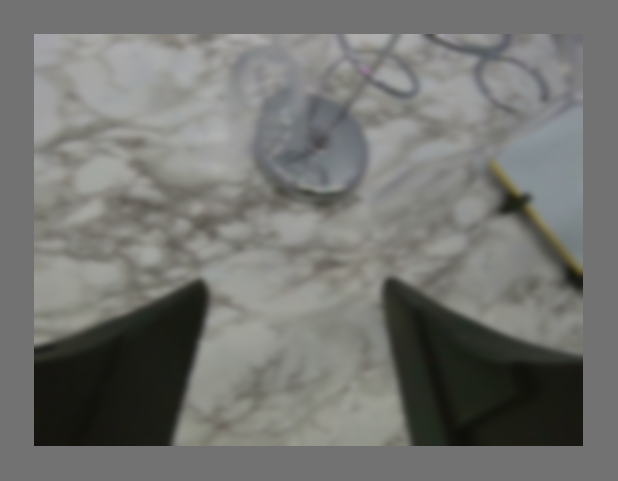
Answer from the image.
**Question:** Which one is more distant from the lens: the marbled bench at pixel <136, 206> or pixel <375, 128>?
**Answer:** pixel <375, 128>

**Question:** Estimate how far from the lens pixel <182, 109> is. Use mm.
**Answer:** 388 mm

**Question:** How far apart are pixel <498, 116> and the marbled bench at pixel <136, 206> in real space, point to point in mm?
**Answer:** 568 mm

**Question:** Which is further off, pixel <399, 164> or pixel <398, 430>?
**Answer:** pixel <399, 164>

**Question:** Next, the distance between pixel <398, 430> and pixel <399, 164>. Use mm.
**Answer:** 331 mm

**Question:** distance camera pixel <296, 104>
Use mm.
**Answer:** 295 mm

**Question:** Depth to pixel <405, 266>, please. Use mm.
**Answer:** 424 mm

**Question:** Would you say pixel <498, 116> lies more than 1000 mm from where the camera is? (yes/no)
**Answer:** no

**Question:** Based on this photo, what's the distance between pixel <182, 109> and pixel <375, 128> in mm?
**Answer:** 253 mm

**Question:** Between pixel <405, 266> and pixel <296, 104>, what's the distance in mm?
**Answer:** 238 mm

